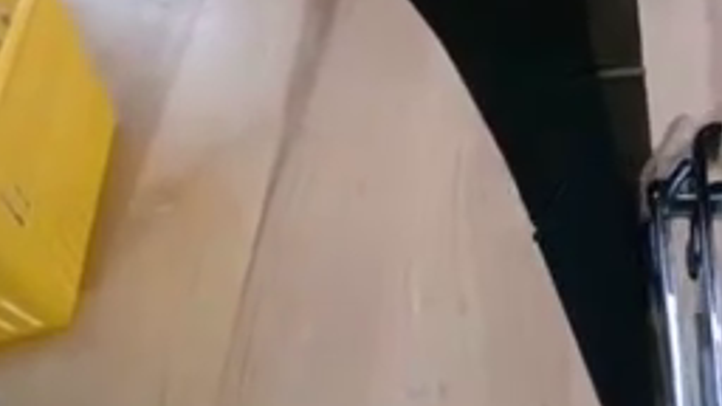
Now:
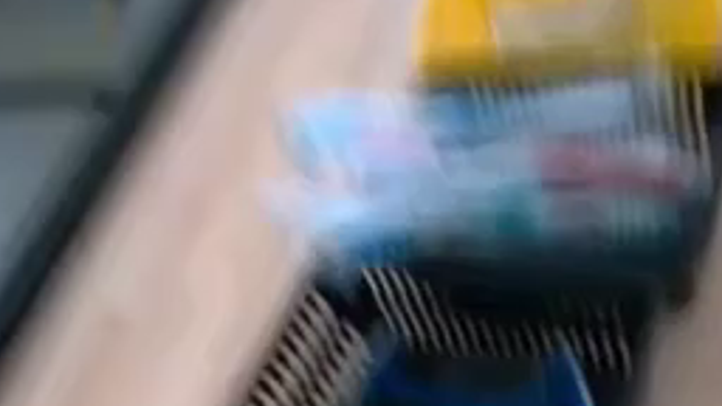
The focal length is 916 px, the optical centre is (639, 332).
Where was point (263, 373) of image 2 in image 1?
out of view
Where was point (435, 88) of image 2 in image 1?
out of view
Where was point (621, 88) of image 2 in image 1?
out of view
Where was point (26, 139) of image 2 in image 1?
out of view
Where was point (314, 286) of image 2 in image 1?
out of view
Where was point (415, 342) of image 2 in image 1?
out of view
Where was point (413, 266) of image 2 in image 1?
out of view
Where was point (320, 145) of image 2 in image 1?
out of view
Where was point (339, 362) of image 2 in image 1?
out of view
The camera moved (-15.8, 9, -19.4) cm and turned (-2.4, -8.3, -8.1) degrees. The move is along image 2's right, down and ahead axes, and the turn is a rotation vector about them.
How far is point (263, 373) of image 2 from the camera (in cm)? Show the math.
Match in image 1: out of view, so can't triangulate
Estimated depth: about 35.5 cm
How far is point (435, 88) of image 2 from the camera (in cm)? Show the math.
Match in image 1: out of view, so can't triangulate
Estimated depth: about 41.7 cm
